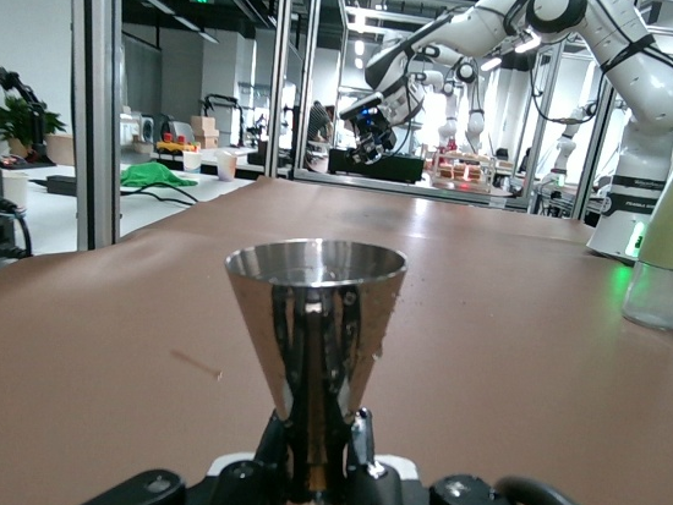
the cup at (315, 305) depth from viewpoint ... 10 centimeters
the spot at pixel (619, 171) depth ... 109 centimeters
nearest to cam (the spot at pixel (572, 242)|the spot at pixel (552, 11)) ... The spot at pixel (552, 11)
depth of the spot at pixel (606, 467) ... 32 centimeters
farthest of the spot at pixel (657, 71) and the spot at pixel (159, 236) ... The spot at pixel (657, 71)
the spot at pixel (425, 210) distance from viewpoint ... 148 centimeters
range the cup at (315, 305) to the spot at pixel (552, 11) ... 117 centimeters
